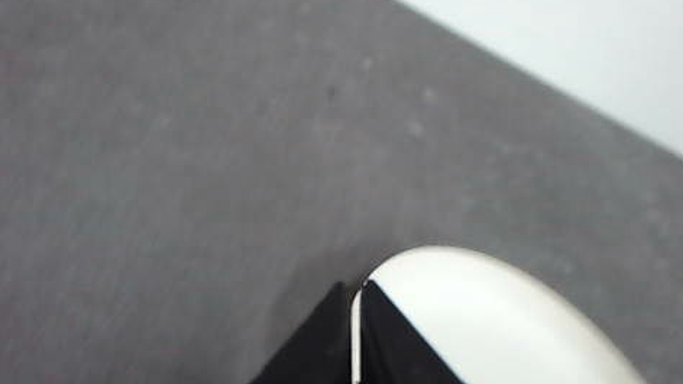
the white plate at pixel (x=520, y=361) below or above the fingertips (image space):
below
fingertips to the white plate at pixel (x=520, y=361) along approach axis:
19 centimeters
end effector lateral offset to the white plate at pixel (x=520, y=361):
right 9 centimeters
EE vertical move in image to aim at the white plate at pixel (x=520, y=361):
down
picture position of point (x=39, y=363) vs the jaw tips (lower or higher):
lower
